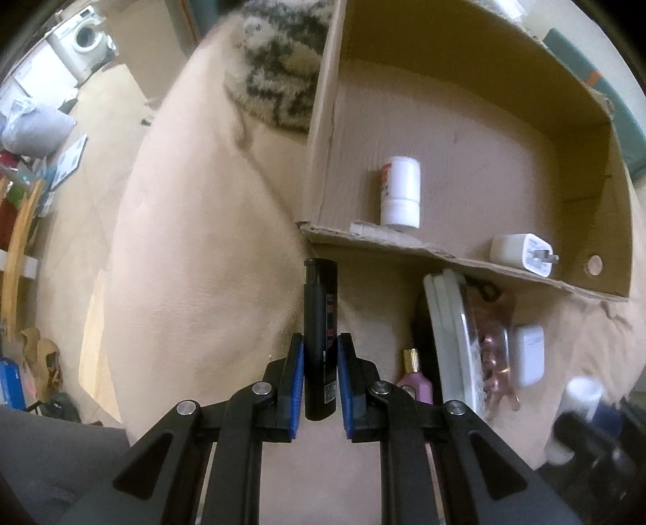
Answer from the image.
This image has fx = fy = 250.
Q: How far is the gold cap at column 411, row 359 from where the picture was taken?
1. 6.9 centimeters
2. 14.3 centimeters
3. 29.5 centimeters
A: 2.
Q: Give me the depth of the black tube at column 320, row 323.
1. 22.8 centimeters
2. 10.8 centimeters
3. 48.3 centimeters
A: 2.
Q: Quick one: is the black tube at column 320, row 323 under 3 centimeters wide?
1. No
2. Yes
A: 2.
